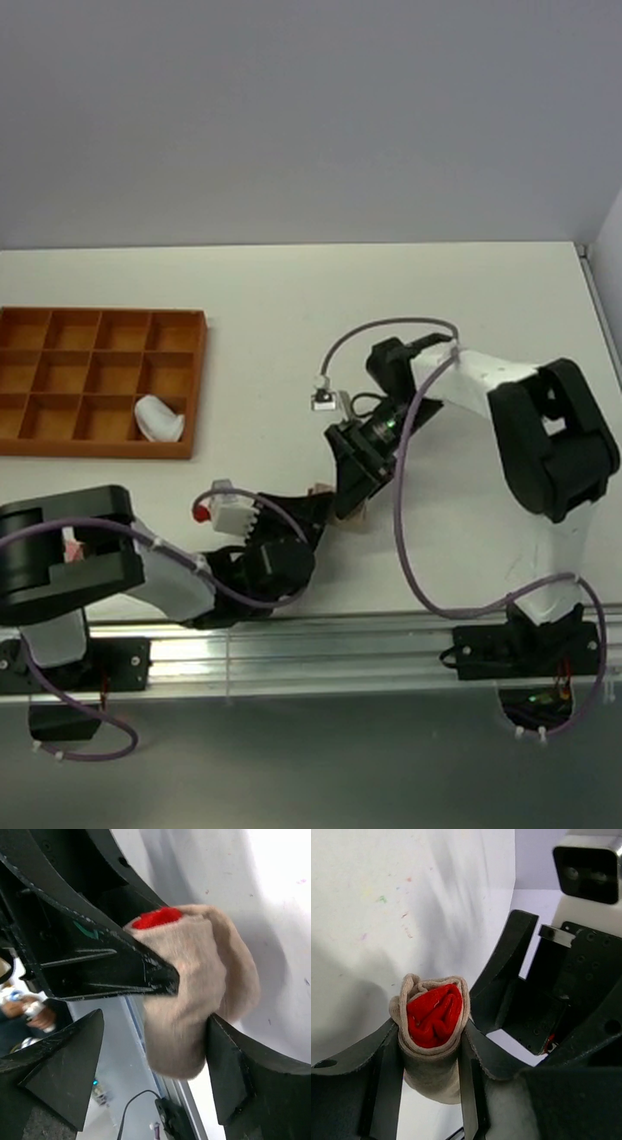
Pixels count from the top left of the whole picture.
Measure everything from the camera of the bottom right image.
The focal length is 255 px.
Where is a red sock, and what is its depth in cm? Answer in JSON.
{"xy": [434, 1013], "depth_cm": 12.6}
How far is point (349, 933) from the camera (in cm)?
14.4
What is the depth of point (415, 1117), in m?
0.071
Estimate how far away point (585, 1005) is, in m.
0.167
